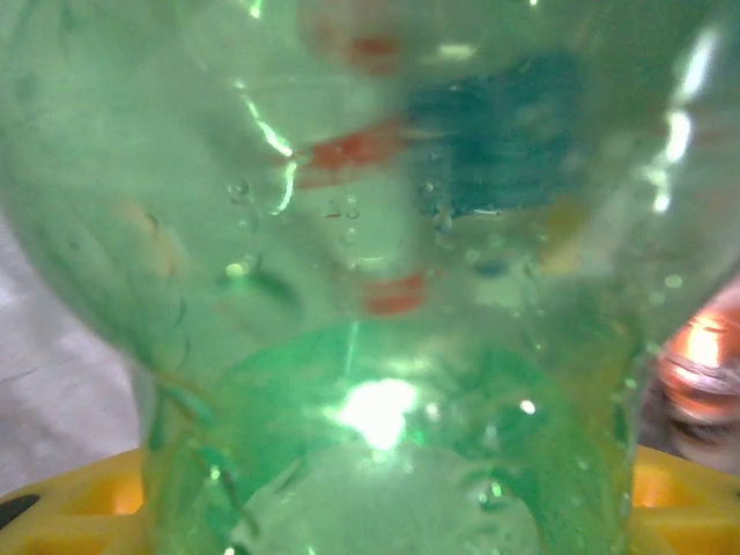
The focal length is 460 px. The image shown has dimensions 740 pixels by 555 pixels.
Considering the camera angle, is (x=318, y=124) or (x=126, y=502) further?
(x=318, y=124)

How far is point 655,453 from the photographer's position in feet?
0.24

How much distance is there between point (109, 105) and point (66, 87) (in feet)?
0.04

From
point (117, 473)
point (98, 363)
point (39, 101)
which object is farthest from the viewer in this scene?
point (98, 363)

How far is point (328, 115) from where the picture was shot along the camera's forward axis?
160 mm

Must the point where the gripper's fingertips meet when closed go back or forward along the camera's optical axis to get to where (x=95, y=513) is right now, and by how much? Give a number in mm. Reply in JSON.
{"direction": "back", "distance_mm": 26}

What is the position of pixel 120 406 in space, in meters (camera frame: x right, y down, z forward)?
(-0.102, 0.051, 0.180)

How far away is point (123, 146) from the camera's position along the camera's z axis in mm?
158

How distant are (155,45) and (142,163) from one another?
0.04 meters

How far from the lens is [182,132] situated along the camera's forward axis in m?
0.16

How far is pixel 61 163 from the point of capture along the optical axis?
154 millimetres

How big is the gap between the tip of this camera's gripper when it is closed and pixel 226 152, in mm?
120

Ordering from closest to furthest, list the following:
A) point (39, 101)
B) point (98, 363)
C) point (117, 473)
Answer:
point (117, 473)
point (39, 101)
point (98, 363)

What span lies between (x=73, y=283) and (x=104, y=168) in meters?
0.04

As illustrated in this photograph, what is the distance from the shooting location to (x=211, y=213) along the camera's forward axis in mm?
164

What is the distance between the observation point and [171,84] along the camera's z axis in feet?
0.52

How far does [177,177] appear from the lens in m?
0.16

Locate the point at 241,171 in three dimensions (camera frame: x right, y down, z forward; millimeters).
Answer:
(-49, -38, 163)

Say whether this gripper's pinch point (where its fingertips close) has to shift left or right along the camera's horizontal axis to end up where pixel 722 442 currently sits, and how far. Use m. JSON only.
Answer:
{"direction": "right", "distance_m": 0.207}

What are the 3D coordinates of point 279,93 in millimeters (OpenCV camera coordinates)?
(-34, -65, 159)

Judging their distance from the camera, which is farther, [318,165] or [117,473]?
[318,165]

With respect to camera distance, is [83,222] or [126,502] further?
[83,222]

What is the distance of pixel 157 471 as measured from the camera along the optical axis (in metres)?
0.07

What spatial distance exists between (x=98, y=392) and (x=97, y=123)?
10.1 cm

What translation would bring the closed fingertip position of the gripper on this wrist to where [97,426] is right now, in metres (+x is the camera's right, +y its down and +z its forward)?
(-0.112, 0.024, 0.086)

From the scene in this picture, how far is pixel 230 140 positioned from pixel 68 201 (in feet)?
0.20

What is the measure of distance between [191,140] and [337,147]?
0.172ft
